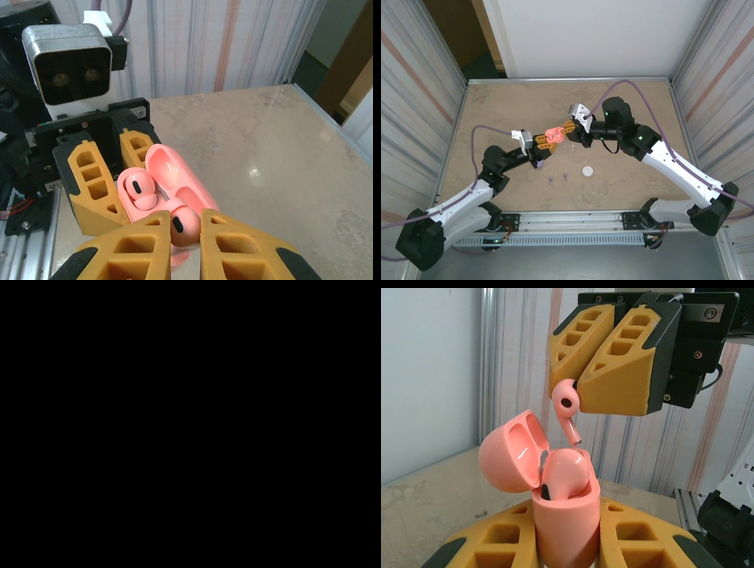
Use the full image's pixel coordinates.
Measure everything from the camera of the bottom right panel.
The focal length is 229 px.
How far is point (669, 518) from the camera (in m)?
0.579
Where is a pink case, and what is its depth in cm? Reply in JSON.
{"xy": [566, 521], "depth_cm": 6.2}
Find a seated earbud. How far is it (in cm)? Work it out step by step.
Position in the image: (564, 471)
Endpoints: (542, 474), (589, 474)
Size in the image = 589 - 542 = 47 px
Physical size: about 1.4 cm
Distance from the camera = focal length * physical size / size in the image = 229 * 1.4 / 47 = 6.8 cm
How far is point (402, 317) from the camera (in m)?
0.610
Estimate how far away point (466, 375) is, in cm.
86.9
